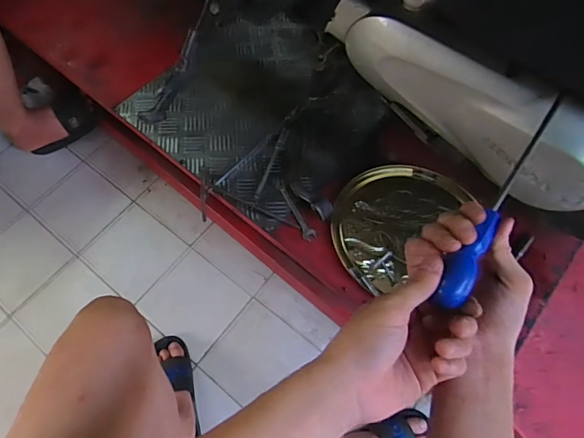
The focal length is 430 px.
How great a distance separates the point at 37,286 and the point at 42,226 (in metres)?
0.157

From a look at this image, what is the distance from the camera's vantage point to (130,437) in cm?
40.4

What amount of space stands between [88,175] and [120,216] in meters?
0.163

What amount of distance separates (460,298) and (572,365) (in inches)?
29.15

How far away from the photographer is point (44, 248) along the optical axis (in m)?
0.983

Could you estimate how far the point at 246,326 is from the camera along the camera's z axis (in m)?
0.964

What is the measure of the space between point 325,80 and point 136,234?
572 millimetres

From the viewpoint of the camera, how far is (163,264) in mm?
998

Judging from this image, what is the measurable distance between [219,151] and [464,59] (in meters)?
0.436

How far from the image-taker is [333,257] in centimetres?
72.2

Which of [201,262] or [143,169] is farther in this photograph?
[143,169]

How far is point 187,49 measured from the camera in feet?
2.000

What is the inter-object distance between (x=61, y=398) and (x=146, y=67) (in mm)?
683

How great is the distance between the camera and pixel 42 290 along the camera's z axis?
939mm

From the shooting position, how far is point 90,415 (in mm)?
382

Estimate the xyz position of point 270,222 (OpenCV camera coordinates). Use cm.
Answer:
(-4.0, 0.7, 73.4)

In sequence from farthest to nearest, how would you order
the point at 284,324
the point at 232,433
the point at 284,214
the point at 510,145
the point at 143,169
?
the point at 143,169
the point at 284,324
the point at 284,214
the point at 510,145
the point at 232,433

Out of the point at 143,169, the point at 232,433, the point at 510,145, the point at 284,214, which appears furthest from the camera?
the point at 143,169

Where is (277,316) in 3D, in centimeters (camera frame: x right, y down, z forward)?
(-3.8, 21.8, 98.6)

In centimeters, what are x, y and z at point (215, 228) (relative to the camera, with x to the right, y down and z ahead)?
(-19.5, 2.4, 107.5)

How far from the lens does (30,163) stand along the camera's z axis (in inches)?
42.84

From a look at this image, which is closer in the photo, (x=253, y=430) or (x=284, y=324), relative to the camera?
(x=253, y=430)

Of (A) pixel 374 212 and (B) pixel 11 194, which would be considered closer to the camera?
(A) pixel 374 212
